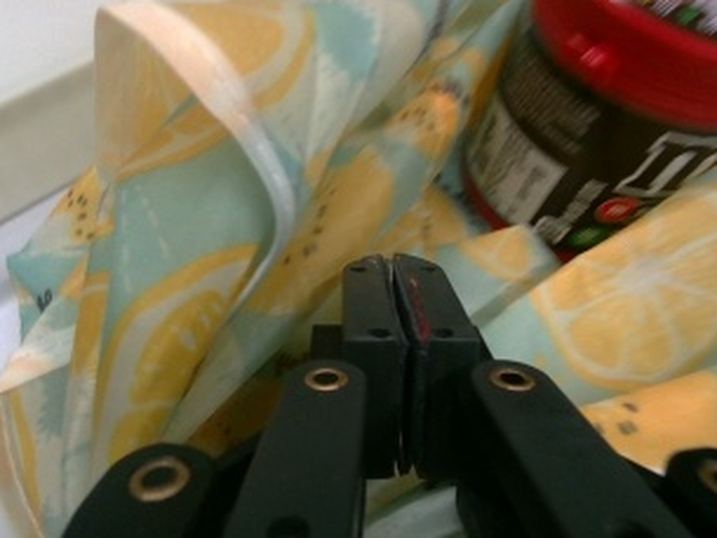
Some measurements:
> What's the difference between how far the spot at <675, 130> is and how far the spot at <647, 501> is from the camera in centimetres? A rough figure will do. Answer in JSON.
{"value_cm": 6}
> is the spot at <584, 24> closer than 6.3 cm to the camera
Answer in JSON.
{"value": false}
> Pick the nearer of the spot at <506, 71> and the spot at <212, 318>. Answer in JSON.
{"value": "spot at <212, 318>"}
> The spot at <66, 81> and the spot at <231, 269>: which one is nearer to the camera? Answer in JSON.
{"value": "spot at <231, 269>"}
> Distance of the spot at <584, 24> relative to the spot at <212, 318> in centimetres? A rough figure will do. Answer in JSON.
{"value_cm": 10}
